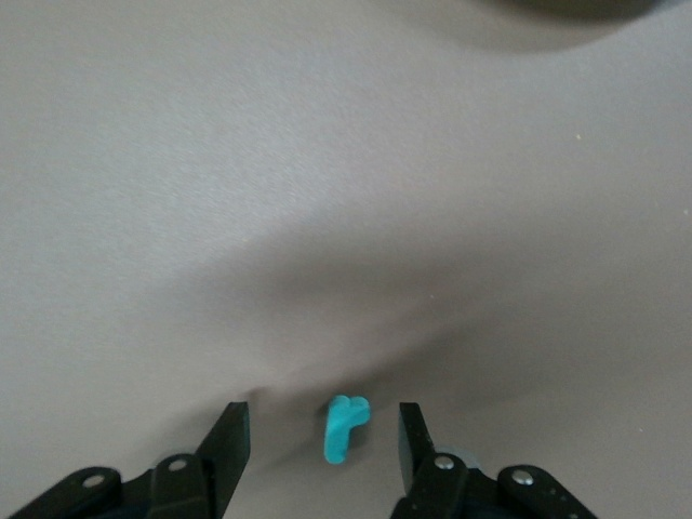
The camera is separated from the point at <615, 308> by 7.1 in.
The camera is separated from the point at <137, 109> by 6.2 in.
The camera is separated from the point at <209, 74> by 6.3 in.
The camera is separated from the point at <410, 38> by 6.4 in.
The camera is separated from the point at <56, 124> by 6.2 in.
